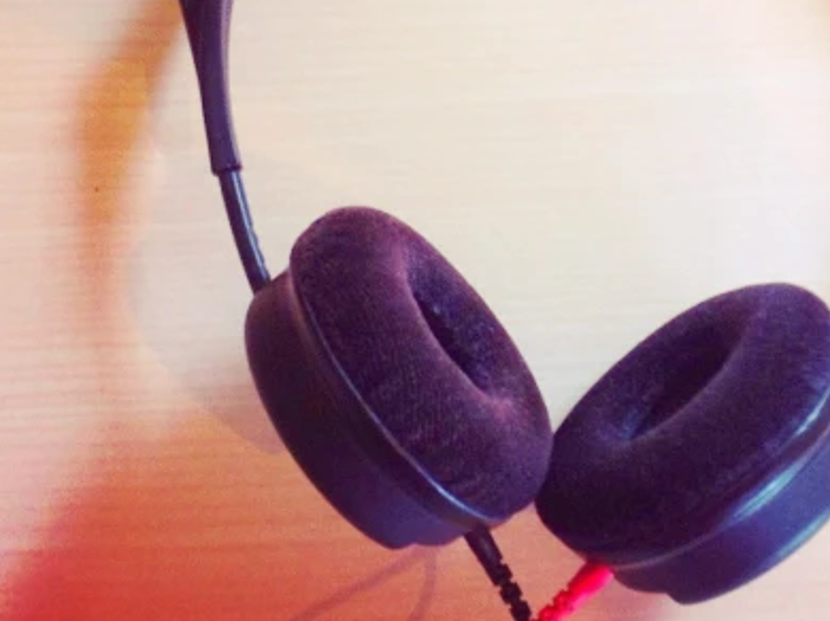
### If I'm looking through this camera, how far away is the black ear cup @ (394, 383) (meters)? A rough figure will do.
0.33

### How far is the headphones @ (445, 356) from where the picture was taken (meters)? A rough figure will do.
0.35

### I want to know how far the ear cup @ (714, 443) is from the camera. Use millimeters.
349

